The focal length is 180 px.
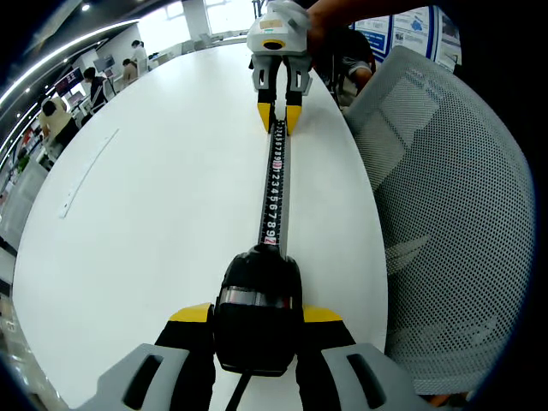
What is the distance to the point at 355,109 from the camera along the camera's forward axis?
27.4cm

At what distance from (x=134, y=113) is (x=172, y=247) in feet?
1.99

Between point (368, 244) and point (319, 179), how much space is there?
0.10 meters

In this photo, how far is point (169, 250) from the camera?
18.4 cm

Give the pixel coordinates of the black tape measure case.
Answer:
(257,287)

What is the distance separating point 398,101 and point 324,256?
0.886 feet

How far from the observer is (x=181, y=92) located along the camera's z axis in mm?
436

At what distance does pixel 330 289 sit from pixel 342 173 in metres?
0.14

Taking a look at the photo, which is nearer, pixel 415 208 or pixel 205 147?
pixel 415 208

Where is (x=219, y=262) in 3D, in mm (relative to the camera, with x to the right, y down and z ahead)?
(-45, 44, 173)

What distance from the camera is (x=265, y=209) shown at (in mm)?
192

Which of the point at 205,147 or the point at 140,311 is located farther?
the point at 205,147

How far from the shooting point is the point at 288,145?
0.24m

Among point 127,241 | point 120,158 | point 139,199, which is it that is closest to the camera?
point 127,241

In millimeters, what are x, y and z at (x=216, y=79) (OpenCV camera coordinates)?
(-160, -456, 452)

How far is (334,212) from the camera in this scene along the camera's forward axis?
18.7 cm

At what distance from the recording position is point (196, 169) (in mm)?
240

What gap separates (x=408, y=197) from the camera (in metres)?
0.18
